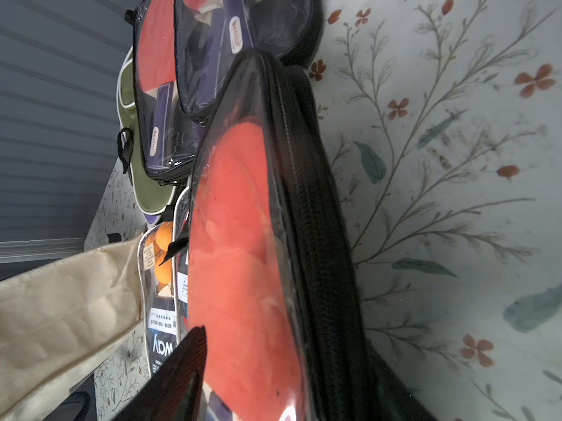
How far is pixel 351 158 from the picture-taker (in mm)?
183

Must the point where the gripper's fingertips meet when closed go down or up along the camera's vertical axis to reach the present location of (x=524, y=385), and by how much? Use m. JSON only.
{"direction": "down", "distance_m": 0.032}

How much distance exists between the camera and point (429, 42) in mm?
152

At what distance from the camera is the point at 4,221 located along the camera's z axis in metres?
0.621

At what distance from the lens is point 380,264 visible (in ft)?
0.549

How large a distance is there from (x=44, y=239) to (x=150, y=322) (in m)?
0.693

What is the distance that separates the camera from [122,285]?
389mm

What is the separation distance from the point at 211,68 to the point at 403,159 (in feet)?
0.642

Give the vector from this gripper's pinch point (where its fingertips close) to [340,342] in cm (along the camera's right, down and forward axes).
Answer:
(1.8, -1.4, -2.8)

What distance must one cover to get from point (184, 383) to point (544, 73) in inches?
7.90

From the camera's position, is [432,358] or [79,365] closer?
[432,358]

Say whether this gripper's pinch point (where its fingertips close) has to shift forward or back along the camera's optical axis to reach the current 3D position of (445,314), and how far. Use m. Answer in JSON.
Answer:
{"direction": "forward", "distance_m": 0.047}

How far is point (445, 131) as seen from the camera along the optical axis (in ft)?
0.477

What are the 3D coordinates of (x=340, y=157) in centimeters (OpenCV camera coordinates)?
(4.8, -4.0, 18.9)

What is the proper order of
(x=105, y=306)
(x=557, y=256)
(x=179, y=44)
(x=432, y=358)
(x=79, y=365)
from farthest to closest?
(x=105, y=306) > (x=79, y=365) > (x=179, y=44) > (x=432, y=358) > (x=557, y=256)

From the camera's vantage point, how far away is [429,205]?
5.89 inches

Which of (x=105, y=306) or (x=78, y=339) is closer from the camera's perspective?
(x=78, y=339)

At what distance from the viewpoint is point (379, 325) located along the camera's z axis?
167 mm

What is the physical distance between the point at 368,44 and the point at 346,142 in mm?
69

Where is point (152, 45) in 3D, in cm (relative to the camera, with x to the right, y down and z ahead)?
(-17.4, -20.8, 31.3)

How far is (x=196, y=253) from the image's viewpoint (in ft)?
0.522

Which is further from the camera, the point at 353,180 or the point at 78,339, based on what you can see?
the point at 78,339

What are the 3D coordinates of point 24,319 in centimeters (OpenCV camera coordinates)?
(-33.5, 13.4, 30.5)

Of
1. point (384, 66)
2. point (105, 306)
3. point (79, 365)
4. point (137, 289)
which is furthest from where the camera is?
point (137, 289)

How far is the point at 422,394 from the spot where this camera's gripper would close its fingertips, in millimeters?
118

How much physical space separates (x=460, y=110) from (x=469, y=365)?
0.448ft

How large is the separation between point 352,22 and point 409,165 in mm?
118
